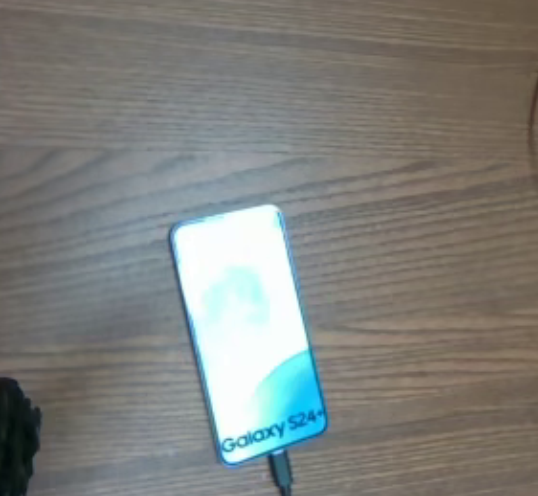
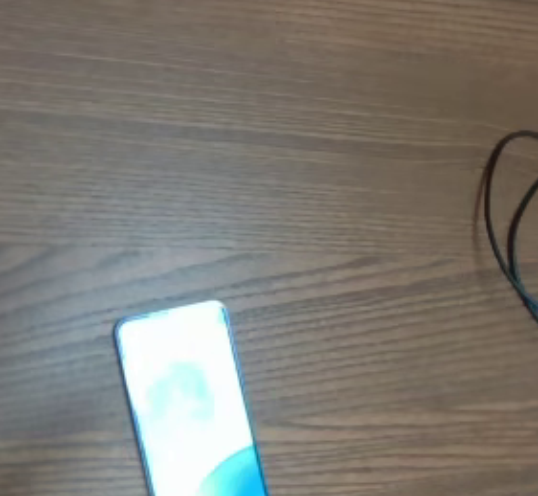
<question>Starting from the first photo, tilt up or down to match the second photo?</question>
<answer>up</answer>
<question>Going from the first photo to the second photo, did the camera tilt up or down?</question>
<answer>up</answer>
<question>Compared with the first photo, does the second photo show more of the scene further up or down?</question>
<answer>up</answer>
